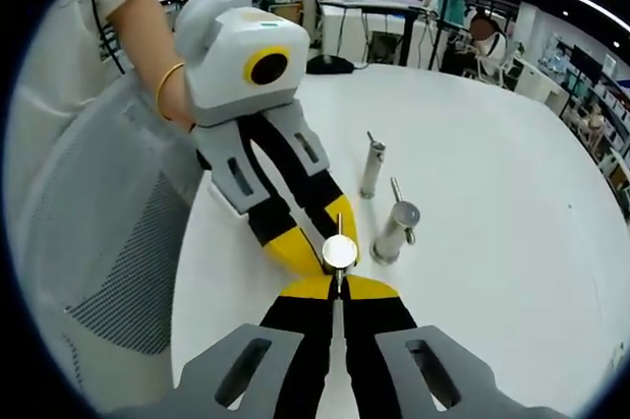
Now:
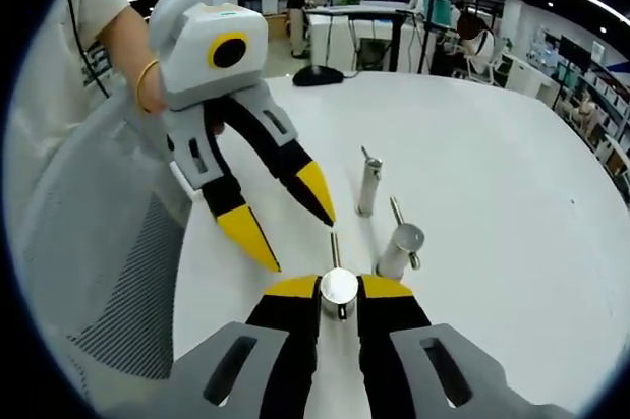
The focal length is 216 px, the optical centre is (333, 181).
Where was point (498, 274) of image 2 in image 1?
[490, 264]
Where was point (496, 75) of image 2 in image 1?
[506, 78]
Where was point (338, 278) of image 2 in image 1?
[338, 243]
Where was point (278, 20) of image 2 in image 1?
[291, 9]
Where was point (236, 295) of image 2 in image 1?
[239, 264]
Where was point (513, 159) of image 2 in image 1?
[513, 158]
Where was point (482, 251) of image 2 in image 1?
[476, 241]
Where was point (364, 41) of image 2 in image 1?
[376, 34]
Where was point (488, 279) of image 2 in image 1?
[480, 267]
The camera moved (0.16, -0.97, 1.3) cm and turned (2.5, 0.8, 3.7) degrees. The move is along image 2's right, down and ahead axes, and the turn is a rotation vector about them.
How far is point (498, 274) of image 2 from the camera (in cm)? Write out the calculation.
In image 1: (490, 264)
Lens distortion: too large to triangulate
Depth by eye ≈ 15.3 cm
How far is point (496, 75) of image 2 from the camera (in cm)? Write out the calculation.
In image 1: (506, 78)
Lens distortion: too large to triangulate
Depth by eye ≈ 240.7 cm
